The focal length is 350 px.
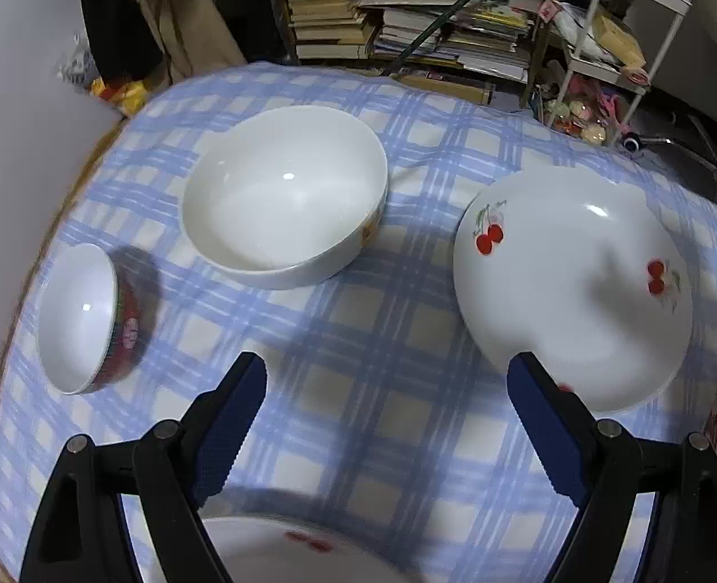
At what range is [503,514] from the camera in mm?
173

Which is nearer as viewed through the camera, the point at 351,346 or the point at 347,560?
the point at 347,560

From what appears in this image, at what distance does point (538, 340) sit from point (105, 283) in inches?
12.39

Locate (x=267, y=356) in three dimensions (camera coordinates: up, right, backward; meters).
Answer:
(-0.042, -0.059, -0.221)

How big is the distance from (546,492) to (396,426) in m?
0.109

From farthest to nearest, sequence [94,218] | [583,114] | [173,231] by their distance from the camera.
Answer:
1. [583,114]
2. [94,218]
3. [173,231]

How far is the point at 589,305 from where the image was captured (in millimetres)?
208

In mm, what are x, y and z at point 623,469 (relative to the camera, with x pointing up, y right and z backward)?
(-40, 55, -51)

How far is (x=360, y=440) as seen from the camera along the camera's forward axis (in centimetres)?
19.8

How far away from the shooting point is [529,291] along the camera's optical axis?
0.221 meters

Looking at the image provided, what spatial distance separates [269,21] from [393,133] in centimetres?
82.5

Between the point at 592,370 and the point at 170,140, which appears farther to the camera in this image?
the point at 170,140

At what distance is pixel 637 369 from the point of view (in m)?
0.179

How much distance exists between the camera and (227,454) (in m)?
0.080

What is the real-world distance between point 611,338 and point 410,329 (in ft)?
0.476

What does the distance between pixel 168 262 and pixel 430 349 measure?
210 millimetres

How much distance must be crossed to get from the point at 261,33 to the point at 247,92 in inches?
28.40

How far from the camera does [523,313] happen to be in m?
0.216

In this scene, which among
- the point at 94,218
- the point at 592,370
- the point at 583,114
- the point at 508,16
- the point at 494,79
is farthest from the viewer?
the point at 494,79

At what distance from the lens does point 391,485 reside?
18.8cm

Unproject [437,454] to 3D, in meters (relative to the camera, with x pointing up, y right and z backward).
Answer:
(-0.099, 0.046, -0.192)

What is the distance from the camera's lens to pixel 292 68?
368mm

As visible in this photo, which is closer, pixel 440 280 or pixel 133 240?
pixel 440 280
